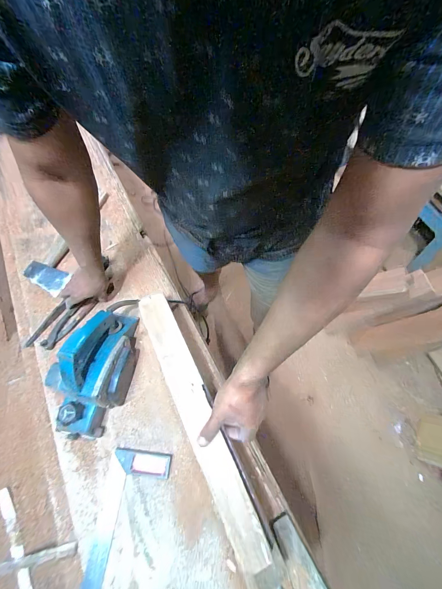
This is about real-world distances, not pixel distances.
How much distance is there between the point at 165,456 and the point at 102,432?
148 millimetres

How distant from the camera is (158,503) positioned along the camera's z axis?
1.662 feet

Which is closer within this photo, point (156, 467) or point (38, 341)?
point (156, 467)

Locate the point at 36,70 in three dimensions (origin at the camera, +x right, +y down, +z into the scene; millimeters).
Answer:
(-149, -181, 213)

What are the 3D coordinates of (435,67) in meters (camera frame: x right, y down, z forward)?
(0.125, -0.133, 0.153)

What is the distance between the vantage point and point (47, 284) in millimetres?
714

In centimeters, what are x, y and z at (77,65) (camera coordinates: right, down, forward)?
(-11.0, -17.6, 20.2)

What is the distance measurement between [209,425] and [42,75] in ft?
1.49

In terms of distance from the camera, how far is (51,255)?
0.78 meters

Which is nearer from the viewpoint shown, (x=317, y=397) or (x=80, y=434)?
(x=80, y=434)

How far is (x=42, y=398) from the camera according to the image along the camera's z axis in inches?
24.23

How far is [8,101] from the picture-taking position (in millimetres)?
250

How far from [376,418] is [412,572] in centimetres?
46.7

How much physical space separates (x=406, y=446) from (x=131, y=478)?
1.07 meters

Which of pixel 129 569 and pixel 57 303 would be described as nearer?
pixel 129 569

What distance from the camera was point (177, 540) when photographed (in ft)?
1.58

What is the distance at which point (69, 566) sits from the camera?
47.8 cm

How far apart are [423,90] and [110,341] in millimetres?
608

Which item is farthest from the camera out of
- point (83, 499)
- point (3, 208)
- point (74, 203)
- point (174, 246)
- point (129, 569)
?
point (174, 246)

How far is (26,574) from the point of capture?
508 mm

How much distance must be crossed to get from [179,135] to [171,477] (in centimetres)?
58.8

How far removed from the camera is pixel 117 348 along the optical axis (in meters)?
0.57

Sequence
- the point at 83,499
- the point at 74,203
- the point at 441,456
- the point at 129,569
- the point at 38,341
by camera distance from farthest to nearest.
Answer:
the point at 441,456
the point at 38,341
the point at 83,499
the point at 129,569
the point at 74,203
